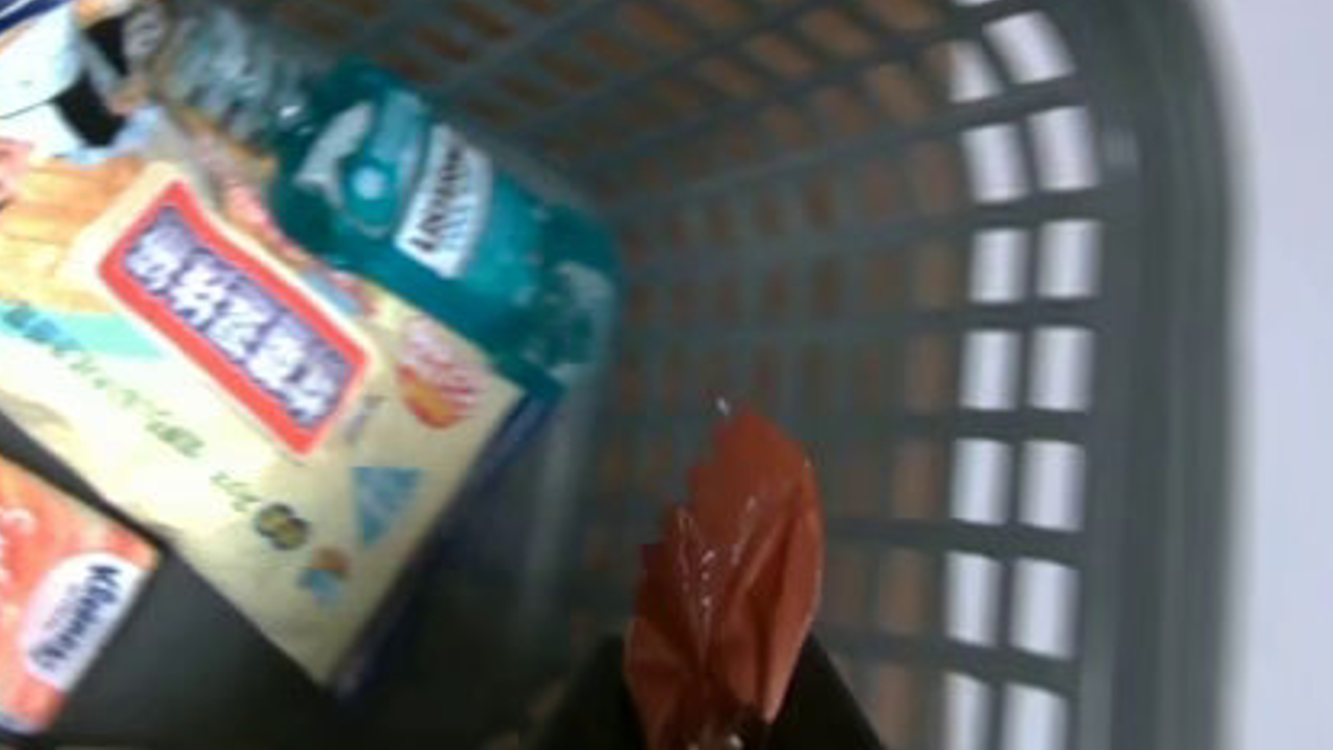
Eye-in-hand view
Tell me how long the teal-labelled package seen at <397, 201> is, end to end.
~5.7in.
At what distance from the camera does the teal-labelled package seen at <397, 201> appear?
~13.8in.
